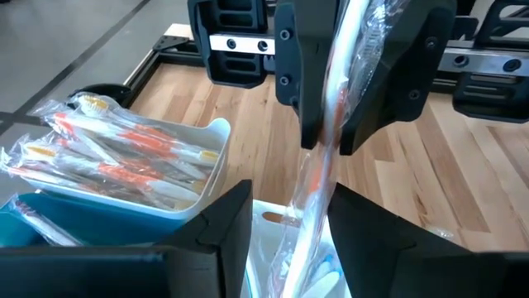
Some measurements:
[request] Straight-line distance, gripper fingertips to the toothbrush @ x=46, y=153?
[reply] around 26.9 cm
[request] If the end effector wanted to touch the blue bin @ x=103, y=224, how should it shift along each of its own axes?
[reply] left 17.6 cm; down 10.7 cm; forward 13.1 cm
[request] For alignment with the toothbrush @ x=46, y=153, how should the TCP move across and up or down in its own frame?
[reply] left 22.4 cm; down 3.5 cm
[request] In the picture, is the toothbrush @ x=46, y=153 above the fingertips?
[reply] yes
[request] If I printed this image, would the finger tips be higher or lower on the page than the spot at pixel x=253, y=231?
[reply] higher
